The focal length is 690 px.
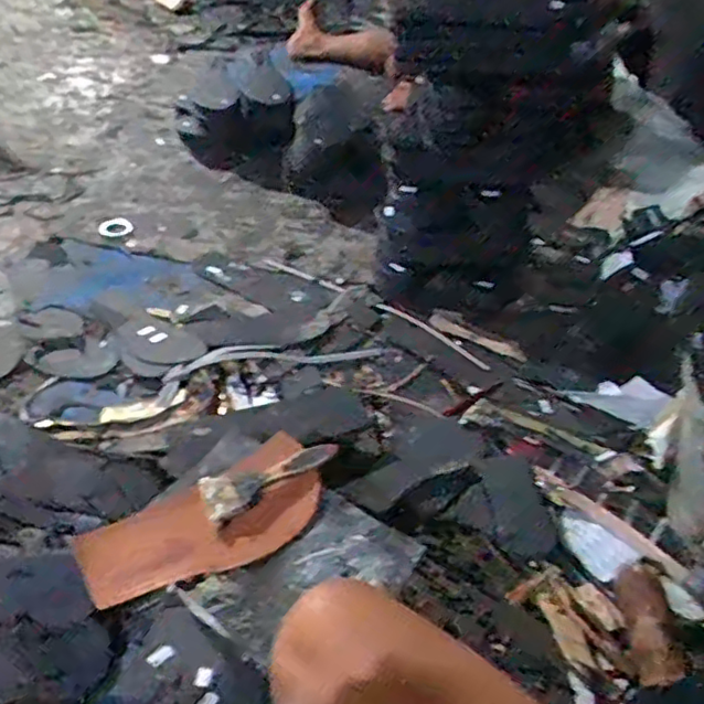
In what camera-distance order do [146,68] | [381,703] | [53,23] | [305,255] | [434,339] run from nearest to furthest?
[381,703] < [434,339] < [305,255] < [146,68] < [53,23]

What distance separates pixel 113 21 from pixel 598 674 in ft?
7.527

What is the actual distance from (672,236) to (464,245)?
32.9 cm

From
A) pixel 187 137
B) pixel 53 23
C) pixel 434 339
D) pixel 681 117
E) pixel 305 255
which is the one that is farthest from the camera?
pixel 53 23

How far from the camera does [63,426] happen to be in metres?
0.909

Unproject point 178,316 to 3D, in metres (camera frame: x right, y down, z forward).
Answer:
(-0.278, -0.057, 1.108)

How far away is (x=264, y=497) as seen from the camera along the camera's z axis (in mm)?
716

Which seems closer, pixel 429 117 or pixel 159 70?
pixel 429 117

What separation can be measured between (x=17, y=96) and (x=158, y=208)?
25.57 inches

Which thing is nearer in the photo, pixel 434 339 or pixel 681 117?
pixel 434 339

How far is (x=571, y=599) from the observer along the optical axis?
0.751 m

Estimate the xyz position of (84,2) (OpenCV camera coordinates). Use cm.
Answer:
(-88.7, -115.7, 229.9)

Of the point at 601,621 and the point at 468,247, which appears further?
the point at 468,247

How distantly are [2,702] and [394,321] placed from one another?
717 mm

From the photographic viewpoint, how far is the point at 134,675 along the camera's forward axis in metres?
0.672

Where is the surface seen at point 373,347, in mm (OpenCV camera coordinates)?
(33, -8, 1066)

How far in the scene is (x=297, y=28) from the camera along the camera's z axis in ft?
7.203

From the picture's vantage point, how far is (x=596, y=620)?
2.430 ft

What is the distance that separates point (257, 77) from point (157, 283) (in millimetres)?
610

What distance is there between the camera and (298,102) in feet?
4.920

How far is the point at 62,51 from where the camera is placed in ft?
6.402

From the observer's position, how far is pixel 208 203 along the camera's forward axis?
1353mm

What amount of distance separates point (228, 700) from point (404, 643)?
0.242m
